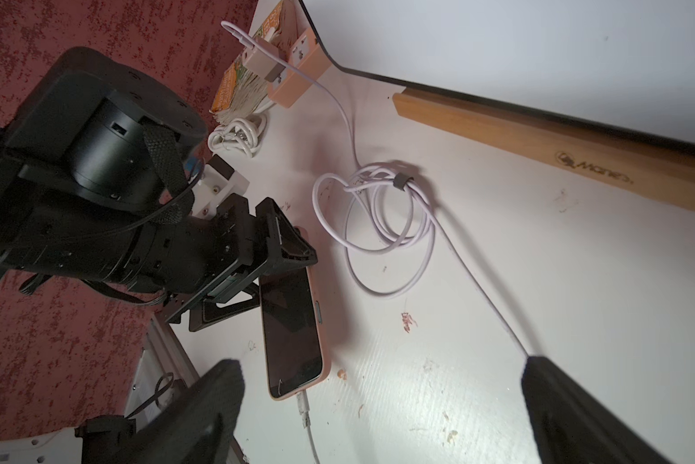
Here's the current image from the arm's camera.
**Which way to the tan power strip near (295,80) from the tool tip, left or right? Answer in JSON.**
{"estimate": "left"}

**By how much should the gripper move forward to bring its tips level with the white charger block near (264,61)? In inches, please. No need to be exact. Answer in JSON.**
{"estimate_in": 15}

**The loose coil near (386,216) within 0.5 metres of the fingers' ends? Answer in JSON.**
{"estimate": true}

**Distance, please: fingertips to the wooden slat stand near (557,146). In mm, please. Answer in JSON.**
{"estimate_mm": 144}

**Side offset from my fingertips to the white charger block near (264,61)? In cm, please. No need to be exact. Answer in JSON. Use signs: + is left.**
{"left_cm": 16}

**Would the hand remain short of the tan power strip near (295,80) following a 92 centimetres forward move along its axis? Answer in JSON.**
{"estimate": false}

